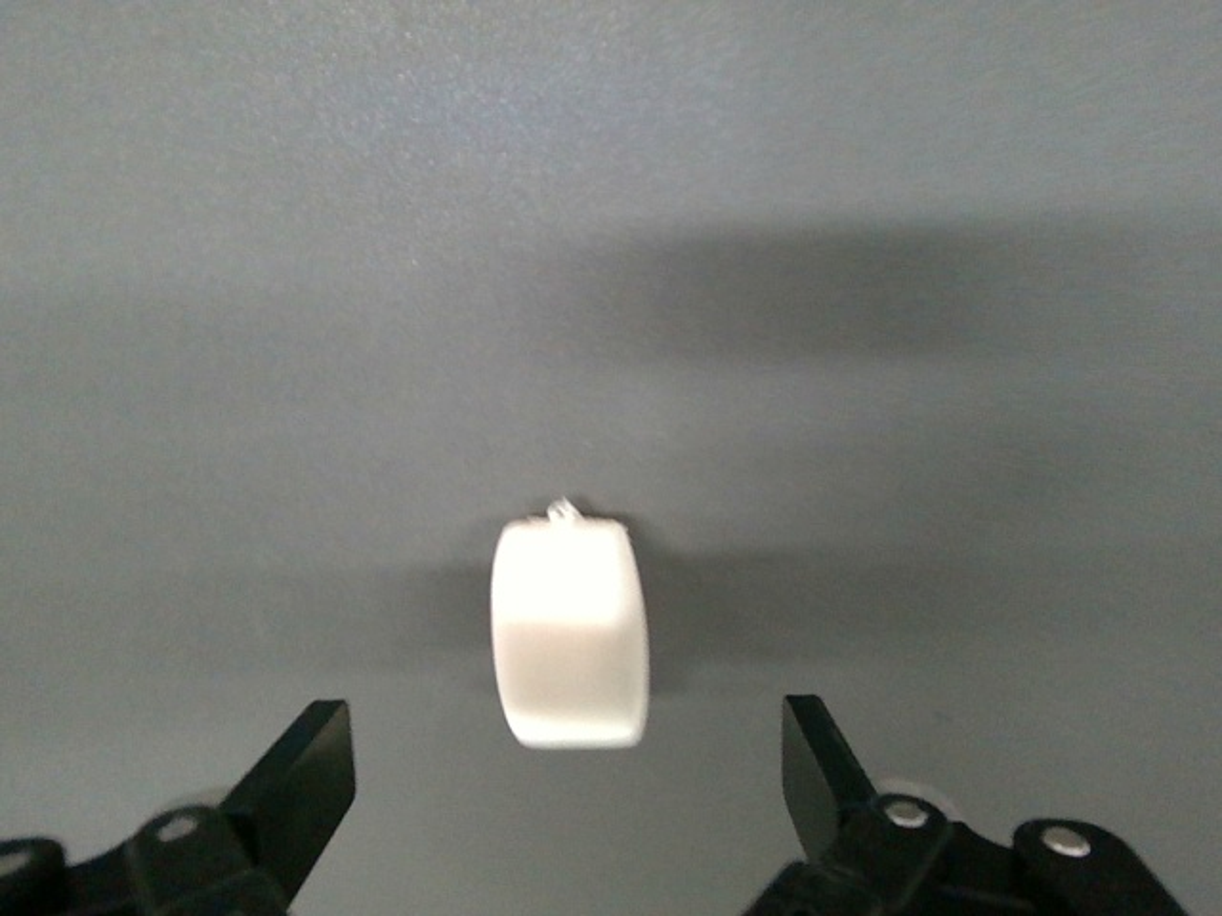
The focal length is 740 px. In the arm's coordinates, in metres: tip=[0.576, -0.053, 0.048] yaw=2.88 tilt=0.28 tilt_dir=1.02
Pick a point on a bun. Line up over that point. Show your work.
Bun: at (569, 630)
Spot straight below the gripper: (586, 665)
Gap right in the image: about -0.004 m
Gap up in the image: about 0.010 m
Image right, in the arm's axes = (cos(yaw), sin(yaw)) = (cos(2.88), sin(2.88)) = (-0.966, 0.259)
Image up, in the arm's axes = (-sin(yaw), cos(yaw)) = (-0.259, -0.966)
Move = gap right * image right + gap up * image up = -0.004 * (-0.966, 0.259) + 0.010 * (-0.259, -0.966) = (0.001, -0.011) m
Target = tip + move = (0.576, -0.053) + (0.001, -0.011) = (0.577, -0.064) m
Length of the move = sqrt(0.001^2 + (-0.011)^2) = 0.011 m
Lined up already (within 0.02 m)? 0.011 < 0.02, so yes
